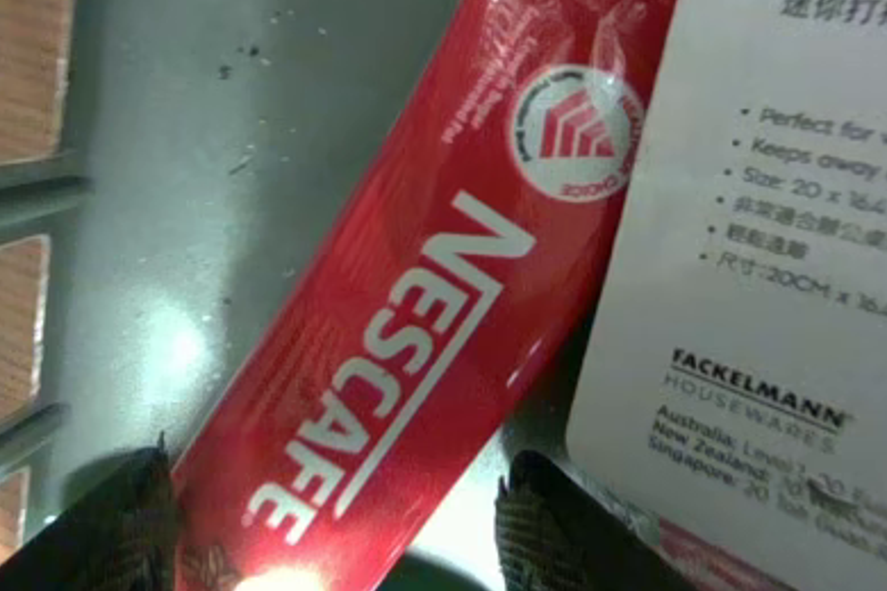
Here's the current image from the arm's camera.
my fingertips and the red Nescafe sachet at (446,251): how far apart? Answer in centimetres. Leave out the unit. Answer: 3.6
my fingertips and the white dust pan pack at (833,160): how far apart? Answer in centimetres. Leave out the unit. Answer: 6.7
